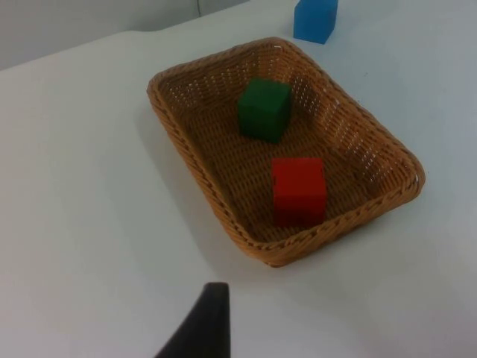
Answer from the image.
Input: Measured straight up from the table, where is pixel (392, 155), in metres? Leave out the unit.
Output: 0.059
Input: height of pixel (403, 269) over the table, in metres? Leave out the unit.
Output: 0.000
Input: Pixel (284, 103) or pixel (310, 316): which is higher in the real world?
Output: pixel (284, 103)
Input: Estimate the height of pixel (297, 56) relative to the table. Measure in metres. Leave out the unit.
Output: 0.062
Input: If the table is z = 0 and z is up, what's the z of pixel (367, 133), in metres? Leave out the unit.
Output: 0.057
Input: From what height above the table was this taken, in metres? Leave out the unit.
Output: 0.392
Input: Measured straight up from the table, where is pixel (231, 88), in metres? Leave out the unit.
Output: 0.022
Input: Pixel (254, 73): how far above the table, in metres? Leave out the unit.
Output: 0.031
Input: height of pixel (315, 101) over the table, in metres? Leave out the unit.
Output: 0.039
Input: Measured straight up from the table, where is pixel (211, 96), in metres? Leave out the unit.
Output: 0.022
